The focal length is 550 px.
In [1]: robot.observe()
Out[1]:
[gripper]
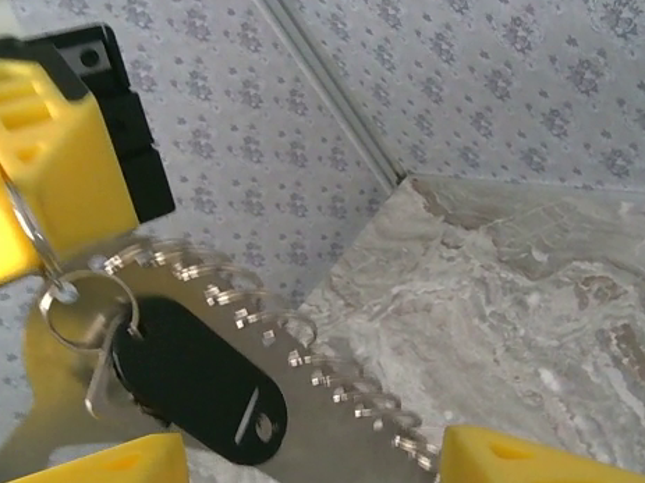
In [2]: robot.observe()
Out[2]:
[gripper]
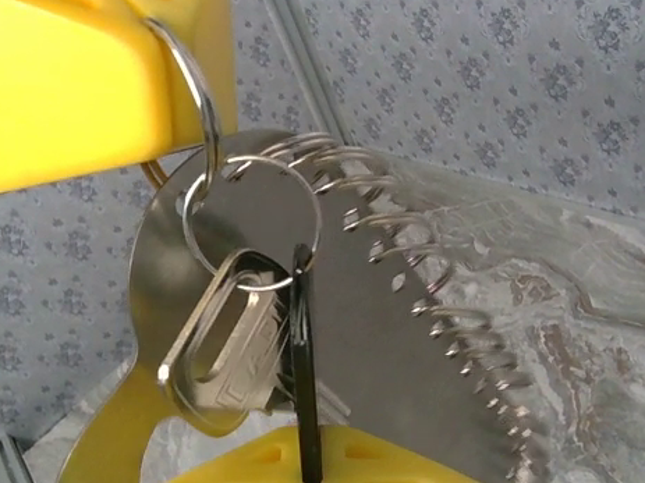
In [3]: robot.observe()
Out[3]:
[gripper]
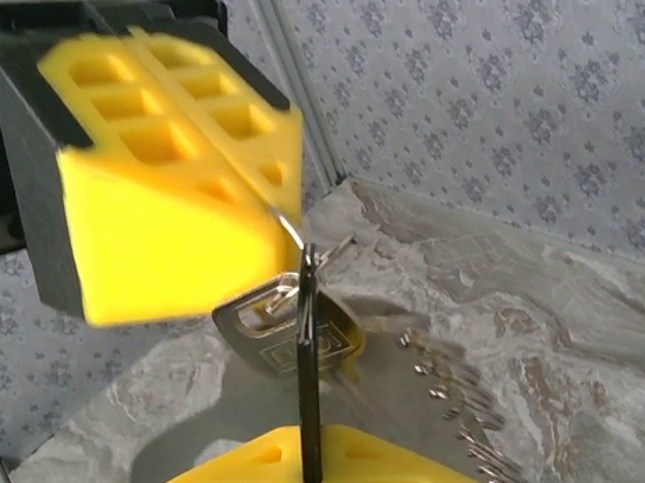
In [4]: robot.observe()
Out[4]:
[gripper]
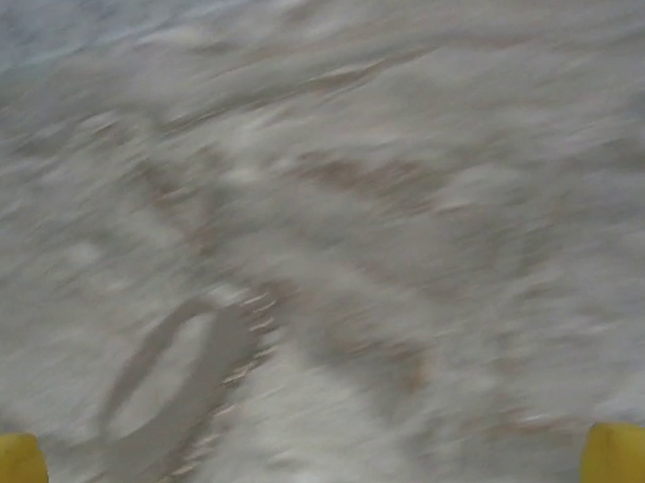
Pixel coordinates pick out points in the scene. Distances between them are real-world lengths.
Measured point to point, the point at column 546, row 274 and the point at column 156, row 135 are 0.345 m apart.
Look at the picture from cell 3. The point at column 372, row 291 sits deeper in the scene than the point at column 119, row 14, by 0.650 m.
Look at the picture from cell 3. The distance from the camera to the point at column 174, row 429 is 0.705 m.
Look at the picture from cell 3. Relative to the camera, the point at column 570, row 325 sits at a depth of 0.633 m.
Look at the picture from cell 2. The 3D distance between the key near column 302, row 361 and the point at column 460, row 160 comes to 0.807 m.
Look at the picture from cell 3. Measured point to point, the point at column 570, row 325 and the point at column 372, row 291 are 0.260 m apart.
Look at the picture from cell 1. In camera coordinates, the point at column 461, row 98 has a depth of 0.771 m.
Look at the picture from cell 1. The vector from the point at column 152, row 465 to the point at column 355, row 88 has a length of 0.901 m.
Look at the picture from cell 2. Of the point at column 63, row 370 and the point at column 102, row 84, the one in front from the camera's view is the point at column 102, row 84.
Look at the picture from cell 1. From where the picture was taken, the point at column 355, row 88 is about 0.926 m away.
